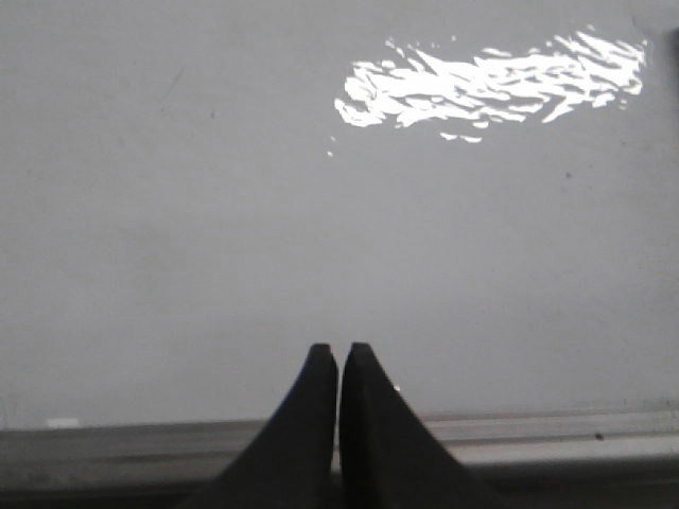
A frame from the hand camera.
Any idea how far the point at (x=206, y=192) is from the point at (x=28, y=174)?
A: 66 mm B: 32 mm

A

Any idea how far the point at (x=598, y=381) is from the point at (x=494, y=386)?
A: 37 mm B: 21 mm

A

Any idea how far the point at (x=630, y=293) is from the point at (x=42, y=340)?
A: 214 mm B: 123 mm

A

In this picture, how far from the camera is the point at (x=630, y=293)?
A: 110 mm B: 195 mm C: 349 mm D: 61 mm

B

